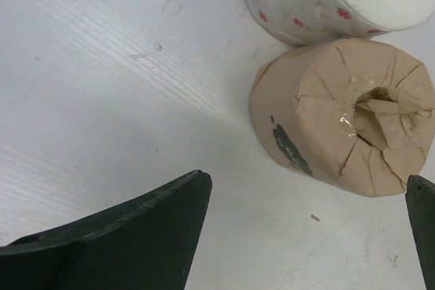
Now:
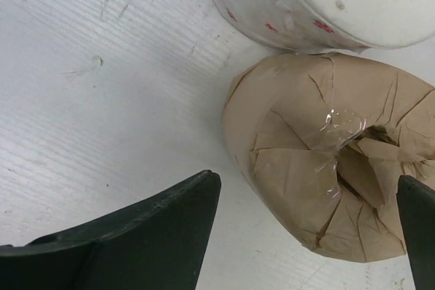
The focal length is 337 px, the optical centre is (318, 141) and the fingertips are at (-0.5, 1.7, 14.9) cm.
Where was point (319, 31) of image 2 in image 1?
[339, 19]
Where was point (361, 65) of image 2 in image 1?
[370, 43]
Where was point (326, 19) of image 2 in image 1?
[348, 6]
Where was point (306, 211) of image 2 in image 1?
[332, 146]
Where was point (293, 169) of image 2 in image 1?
[323, 113]
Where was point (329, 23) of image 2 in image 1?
[350, 9]
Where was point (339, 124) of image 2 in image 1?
[356, 83]
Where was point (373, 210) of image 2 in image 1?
[379, 152]
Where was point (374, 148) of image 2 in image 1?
[380, 105]
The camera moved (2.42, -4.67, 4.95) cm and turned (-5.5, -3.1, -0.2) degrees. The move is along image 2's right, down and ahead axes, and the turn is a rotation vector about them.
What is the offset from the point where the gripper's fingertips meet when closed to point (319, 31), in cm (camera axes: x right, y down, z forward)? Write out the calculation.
In image 1: (339, 19)
Lens distortion: small
Corrected for the turn = (339, 19) rotated by (5.5, 3.1, 0.2) degrees = (359, -20)
Shift in y = -20 - 31 = -51 px
Pixels from centre = -20 - 141 = -161 px
Depth = (focal length * move down - pixels from centre * move ahead) / shift = (337 * (-4.67) - (-161) * 4.95) / (-51) = (-1573.79 - (-796.95)) / (-51) = -776.84 / (-51) = 15.2 cm
Right of the camera = (x - centre x) * depth / focal length = (319 - 318) * 15.2 / 337 = 0.0 cm
Down from the camera = (y - centre y) * depth / focal length = (31 - 141) * 15.2 / 337 = -5.0 cm
Offset = (right, down, depth) - fingertips = (0.0, -5.0, 15.2) - (-0.5, 1.7, 14.9) = (0.5, -6.7, 0.3) cm
If I closed now, would that point be between the fingertips? no
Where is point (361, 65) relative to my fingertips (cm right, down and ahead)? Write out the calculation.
In image 1: (370, 43)
Lens distortion: small
Corrected for the turn = (370, 43) rotated by (5.5, 3.1, 0.2) degrees = (391, 6)
Shift in y = 6 - 65 = -59 px
Pixels from centre = 6 - 141 = -135 px
Depth = (focal length * move down - pixels from centre * move ahead) / shift = (337 * (-4.67) - (-135) * 4.95) / (-59) = (-1573.79 - (-668.25)) / (-59) = -905.54 / (-59) = 15.3 cm
Right of the camera = (x - centre x) * depth / focal length = (361 - 318) * 15.3 / 337 = 2.0 cm
Down from the camera = (y - centre y) * depth / focal length = (65 - 141) * 15.3 / 337 = -3.5 cm
Offset = (right, down, depth) - fingertips = (2.0, -3.5, 15.3) - (-0.5, 1.7, 14.9) = (2.5, -5.2, 0.4) cm
If I closed now, would that point be between the fingertips? no
